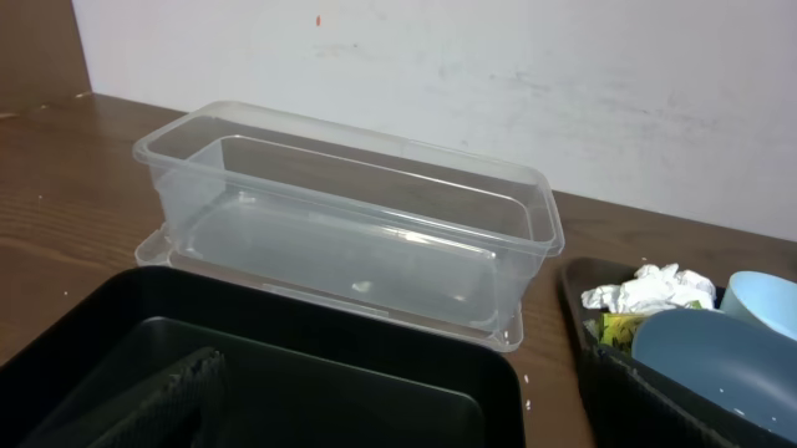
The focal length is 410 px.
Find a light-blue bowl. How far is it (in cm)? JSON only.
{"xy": [760, 300], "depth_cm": 39.2}
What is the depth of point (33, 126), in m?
0.511
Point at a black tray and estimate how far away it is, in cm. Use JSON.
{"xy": [346, 380], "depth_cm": 27.7}
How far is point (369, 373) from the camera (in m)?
0.284
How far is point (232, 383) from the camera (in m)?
0.259
